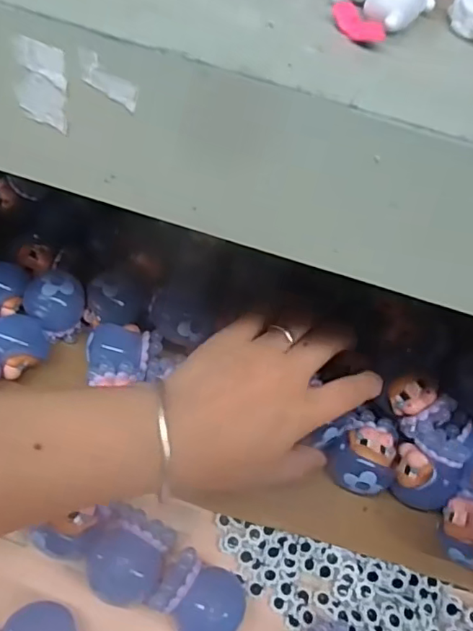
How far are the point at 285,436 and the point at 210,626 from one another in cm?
10.9

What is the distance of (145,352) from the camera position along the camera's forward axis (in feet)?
1.219

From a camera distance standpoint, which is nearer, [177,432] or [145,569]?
[177,432]

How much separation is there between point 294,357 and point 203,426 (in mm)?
63

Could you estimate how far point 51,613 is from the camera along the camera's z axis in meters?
0.279

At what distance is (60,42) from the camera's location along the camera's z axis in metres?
0.162

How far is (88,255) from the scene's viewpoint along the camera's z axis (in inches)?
16.45

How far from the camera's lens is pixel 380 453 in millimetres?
349

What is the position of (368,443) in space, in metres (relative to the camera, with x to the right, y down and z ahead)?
(0.084, 0.082, 0.352)

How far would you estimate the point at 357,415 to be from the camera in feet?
1.230

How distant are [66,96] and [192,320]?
8.25 inches

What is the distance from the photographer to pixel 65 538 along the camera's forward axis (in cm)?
30.5

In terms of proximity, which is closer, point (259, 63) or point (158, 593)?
point (259, 63)

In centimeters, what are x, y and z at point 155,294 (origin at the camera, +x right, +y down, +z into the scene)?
(-5.7, -1.5, 38.7)

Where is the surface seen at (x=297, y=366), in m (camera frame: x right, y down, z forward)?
(0.032, 0.027, 0.294)

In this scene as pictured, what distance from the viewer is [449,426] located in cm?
37.7

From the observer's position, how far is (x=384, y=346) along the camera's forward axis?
1.298 feet

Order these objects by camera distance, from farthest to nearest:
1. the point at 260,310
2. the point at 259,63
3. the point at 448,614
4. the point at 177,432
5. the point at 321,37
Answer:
1. the point at 260,310
2. the point at 448,614
3. the point at 177,432
4. the point at 321,37
5. the point at 259,63

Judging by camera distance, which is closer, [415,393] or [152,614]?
[152,614]

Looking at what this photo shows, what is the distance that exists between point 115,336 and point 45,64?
22.6 centimetres

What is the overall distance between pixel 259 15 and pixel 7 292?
27.1 cm

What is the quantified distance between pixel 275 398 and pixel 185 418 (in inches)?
1.87

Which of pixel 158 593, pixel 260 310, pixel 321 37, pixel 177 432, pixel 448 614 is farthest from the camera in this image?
pixel 260 310
